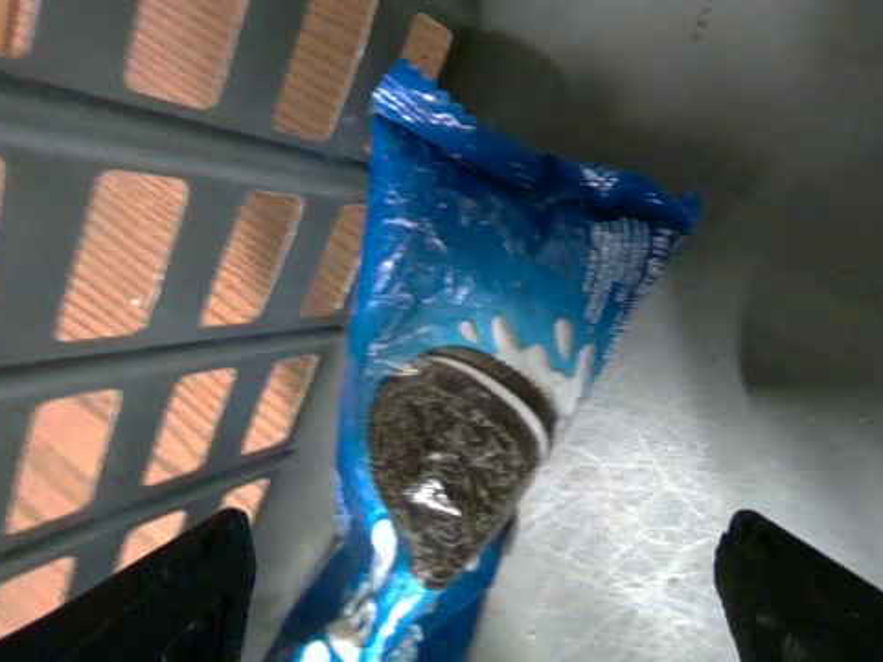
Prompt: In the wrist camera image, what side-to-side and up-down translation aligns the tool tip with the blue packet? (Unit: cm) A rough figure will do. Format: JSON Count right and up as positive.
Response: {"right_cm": 1, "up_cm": 4}

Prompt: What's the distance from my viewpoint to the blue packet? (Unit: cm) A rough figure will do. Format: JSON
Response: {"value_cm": 10}

